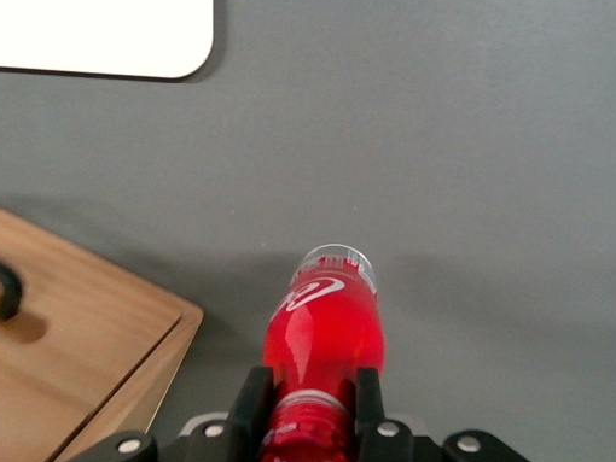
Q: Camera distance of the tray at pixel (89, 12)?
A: 37.6 cm
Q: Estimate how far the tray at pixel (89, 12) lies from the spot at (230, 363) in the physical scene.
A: 32.2 cm
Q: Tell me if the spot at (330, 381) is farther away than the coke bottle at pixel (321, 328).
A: No
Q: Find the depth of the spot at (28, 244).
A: 39.0 cm
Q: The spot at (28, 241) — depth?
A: 39.4 cm
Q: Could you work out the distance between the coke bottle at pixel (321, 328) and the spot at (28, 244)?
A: 32.0 cm
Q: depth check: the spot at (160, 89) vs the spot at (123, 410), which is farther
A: The spot at (160, 89)
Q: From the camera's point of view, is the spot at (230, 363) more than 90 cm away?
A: No
